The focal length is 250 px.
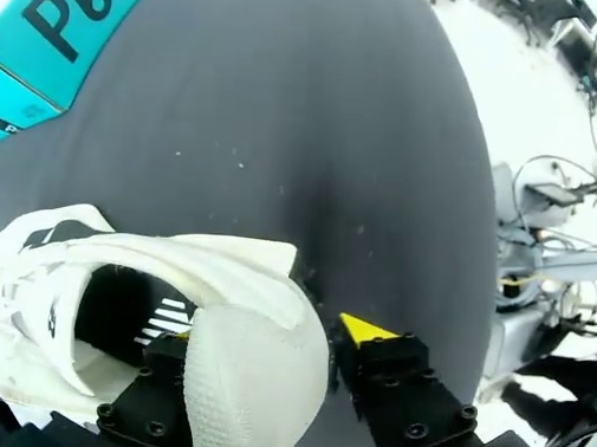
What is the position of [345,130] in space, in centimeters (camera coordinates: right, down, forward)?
(3.2, -6.2, 15.7)

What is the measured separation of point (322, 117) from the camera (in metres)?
0.158

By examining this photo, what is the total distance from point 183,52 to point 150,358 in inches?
8.92

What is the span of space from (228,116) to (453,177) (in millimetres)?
166

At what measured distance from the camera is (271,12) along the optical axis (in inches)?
6.77

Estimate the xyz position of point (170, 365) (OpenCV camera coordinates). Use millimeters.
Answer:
(-44, 50, 69)

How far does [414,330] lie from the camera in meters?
0.141

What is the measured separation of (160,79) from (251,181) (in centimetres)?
12.9

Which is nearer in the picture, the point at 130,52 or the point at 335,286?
the point at 335,286

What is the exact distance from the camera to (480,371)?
137mm

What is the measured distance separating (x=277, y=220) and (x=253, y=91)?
9.5cm

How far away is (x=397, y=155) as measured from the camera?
15.6cm

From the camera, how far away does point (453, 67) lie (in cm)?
17.0

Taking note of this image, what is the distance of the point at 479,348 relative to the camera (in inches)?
5.50

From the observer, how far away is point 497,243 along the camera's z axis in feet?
0.493

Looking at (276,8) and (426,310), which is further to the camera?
(276,8)

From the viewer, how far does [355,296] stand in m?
0.144

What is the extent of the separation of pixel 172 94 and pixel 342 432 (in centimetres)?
28.5

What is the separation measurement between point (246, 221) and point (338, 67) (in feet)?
0.442

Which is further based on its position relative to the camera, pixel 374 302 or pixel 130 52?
pixel 130 52

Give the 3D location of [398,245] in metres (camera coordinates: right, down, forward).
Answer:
(0.063, 0.014, 0.148)
